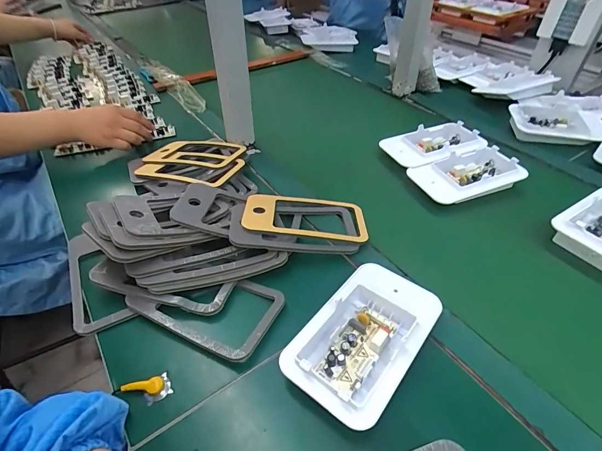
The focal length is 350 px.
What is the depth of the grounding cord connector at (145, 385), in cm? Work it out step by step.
Opposite edges: (120, 391), (164, 380)
Actual size ≈ 4.3 cm
Size in the image = √((164 - 120)² + (391 - 380)²) = 45 px
Distance from the camera = focal length · actual size / size in the image = 350 · 4.3 / 45 = 33.4 cm
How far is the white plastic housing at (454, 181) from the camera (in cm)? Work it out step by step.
Opposite edges: (420, 188), (517, 159)
Actual size ≈ 16.9 cm
Size in the image = √((517 - 420)² + (188 - 159)²) = 101 px
Distance from the camera = focal length · actual size / size in the image = 350 · 16.9 / 101 = 58.6 cm
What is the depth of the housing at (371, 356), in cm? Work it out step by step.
Opposite edges: (401, 276), (322, 406)
Actual size ≈ 15.9 cm
Size in the image = √((401 - 322)² + (406 - 276)²) = 152 px
Distance from the camera = focal length · actual size / size in the image = 350 · 15.9 / 152 = 36.6 cm
